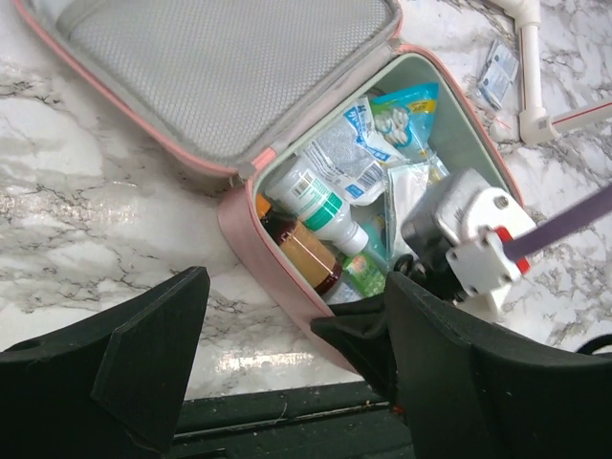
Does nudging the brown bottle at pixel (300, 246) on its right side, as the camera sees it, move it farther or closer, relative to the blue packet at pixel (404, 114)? farther
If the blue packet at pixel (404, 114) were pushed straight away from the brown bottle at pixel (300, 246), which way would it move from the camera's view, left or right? right
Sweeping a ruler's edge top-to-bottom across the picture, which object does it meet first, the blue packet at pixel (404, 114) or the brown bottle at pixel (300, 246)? the blue packet
